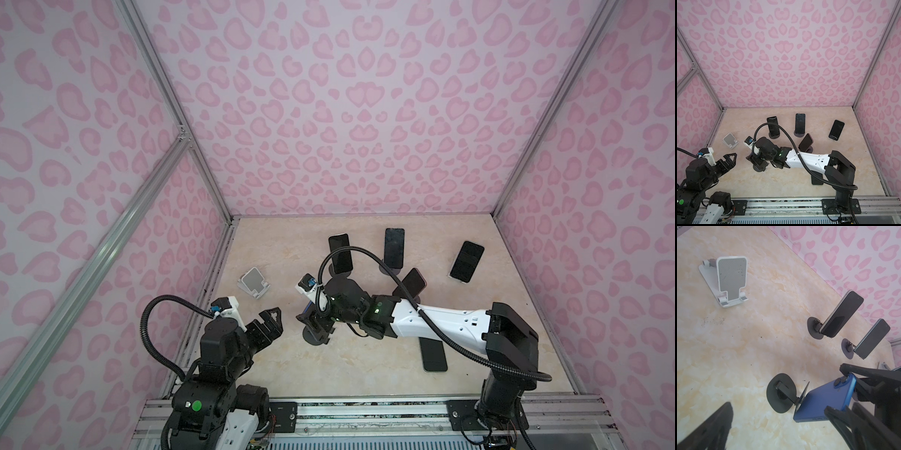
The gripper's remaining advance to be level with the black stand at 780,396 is 0.157 m.
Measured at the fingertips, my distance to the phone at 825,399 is 0.126 m.
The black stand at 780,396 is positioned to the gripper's left.
